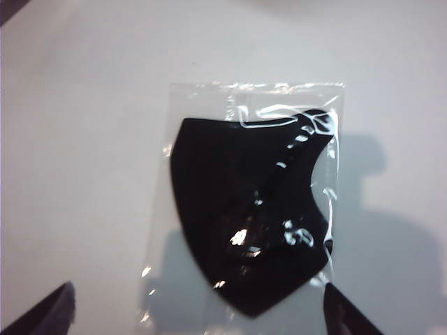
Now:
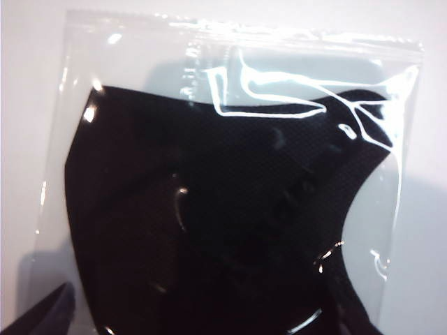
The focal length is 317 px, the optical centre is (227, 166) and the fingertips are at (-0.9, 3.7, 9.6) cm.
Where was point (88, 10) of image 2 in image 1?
[180, 82]
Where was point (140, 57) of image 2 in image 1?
[206, 103]
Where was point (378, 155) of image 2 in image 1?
[325, 140]
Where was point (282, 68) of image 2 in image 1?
[275, 102]
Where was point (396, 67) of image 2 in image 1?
[331, 96]
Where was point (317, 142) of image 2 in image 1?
[294, 136]
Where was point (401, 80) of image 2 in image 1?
[334, 102]
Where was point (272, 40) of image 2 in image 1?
[269, 90]
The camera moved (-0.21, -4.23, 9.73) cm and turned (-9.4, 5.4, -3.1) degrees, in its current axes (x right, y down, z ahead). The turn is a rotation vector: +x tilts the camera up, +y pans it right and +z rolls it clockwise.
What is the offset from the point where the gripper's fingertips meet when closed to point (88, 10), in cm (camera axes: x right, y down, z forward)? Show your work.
Match in image 1: (180, 82)
Lens distortion: small
Corrected for the turn = (180, 82) rotated by (9.4, -5.4, 3.1) degrees = (152, 17)
Disparity in x = 152 - 88 = 64 px
Pixels from centre = 152 - 227 = -75 px
Depth = (focal length * move right - pixels from centre * move ahead) / disparity = (317 * (-0.21) - (-75) * 9.73) / 64 = (-66.57 - (-729.75)) / 64 = 663.18 / 64 = 10.4 cm
Right of the camera = (x - centre x) * depth / focal length = (88 - 227) * 10.4 / 317 = -4.6 cm
Down from the camera = (y - centre y) * depth / focal length = (10 - 166) * 10.4 / 317 = -5.1 cm
From the fingertips = (right, down, depth) - fingertips = (-4.6, -5.1, 10.4) - (-0.9, 3.7, 9.6) = (-3.7, -8.8, 0.8) cm
If I closed now, would that point be between the fingertips? no
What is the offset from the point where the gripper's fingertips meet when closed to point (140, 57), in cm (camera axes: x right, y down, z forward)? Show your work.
Match in image 1: (206, 103)
Lens distortion: small
Corrected for the turn = (206, 103) rotated by (9.4, -5.4, 3.1) degrees = (179, 44)
Disparity in x = 179 - 140 = 39 px
Pixels from centre = 179 - 227 = -48 px
Depth = (focal length * move right - pixels from centre * move ahead) / disparity = (317 * (-0.21) - (-48) * 9.73) / 39 = (-66.57 - (-467.04)) / 39 = 400.47 / 39 = 10.3 cm
Right of the camera = (x - centre x) * depth / focal length = (140 - 227) * 10.3 / 317 = -2.8 cm
Down from the camera = (y - centre y) * depth / focal length = (57 - 166) * 10.3 / 317 = -3.5 cm
From the fingertips = (right, down, depth) - fingertips = (-2.8, -3.5, 10.3) - (-0.9, 3.7, 9.6) = (-1.9, -7.2, 0.7) cm
If I closed now, would that point be between the fingertips? no
